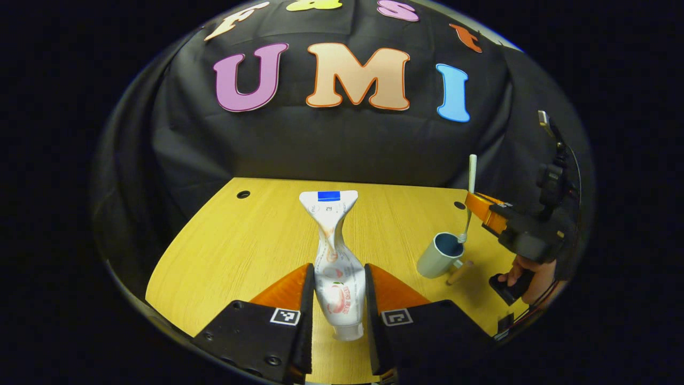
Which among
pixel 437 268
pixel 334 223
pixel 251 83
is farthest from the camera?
pixel 251 83

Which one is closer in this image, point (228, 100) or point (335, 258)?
point (335, 258)

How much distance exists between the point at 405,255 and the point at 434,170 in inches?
18.99

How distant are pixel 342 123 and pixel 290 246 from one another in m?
0.460

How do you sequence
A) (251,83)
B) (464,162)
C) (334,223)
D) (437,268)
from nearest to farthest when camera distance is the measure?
(334,223) → (437,268) → (251,83) → (464,162)

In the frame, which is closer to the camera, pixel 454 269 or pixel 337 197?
pixel 337 197

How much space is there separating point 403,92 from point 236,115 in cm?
59.5

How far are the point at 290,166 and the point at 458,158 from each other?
0.706m

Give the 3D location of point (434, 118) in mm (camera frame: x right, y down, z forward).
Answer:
(349, -335, 511)

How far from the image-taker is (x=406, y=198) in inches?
21.78

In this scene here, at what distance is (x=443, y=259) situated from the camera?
235 millimetres

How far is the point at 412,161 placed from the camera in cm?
61.6

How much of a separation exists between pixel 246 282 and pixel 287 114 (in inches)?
22.02

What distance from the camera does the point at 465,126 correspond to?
0.514 meters

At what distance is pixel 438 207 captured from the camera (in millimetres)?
524

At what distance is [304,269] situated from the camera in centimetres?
12.4

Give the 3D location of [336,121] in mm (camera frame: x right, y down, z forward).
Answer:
(-19, -289, 528)

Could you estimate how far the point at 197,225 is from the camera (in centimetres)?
36.3

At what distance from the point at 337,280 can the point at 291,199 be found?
457mm

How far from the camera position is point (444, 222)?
0.455 meters

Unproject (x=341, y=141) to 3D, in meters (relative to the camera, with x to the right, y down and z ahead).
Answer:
(-0.001, -0.221, 0.573)

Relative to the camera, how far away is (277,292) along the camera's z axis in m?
0.088
